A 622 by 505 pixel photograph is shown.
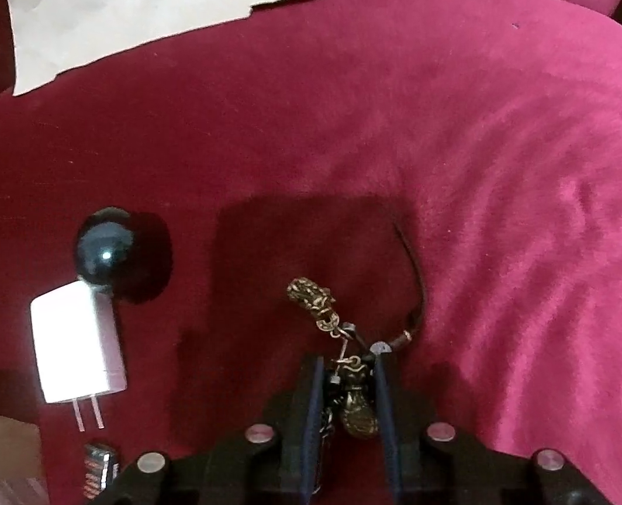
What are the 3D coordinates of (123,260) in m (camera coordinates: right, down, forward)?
(-0.077, 0.003, 0.132)

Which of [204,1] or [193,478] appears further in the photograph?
[204,1]

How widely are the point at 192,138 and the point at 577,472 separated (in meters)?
0.220

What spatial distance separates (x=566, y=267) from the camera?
15.1 centimetres

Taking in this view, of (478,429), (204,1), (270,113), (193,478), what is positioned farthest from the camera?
(204,1)

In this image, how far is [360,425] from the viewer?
0.366 ft

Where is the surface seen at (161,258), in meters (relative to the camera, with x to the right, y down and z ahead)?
(-0.069, 0.002, 0.156)

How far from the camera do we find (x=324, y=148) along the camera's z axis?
181 millimetres

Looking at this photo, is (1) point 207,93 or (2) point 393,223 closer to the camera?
(2) point 393,223

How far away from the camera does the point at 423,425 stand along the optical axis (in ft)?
0.258

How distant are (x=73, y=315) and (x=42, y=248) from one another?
7.8 cm

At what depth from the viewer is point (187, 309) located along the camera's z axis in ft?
0.517

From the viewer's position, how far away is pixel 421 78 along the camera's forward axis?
196mm

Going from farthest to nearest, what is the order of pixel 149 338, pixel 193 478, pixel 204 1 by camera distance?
pixel 204 1 → pixel 149 338 → pixel 193 478

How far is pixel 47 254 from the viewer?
0.174 meters

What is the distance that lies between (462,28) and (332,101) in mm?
136

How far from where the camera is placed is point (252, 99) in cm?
19.8

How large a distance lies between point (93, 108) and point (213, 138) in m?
0.117

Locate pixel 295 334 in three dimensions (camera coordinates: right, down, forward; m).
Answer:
(-0.007, 0.035, 0.151)

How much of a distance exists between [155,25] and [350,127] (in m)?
0.204

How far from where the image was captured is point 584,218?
15.9 cm

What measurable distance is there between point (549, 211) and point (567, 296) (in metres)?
0.047

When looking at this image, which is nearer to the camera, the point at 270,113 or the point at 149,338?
the point at 149,338
